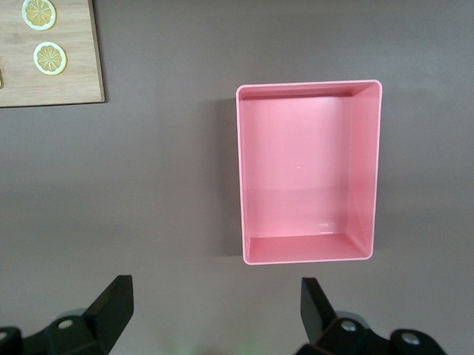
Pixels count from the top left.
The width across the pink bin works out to 0.256 m.
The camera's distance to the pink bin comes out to 0.581 m.
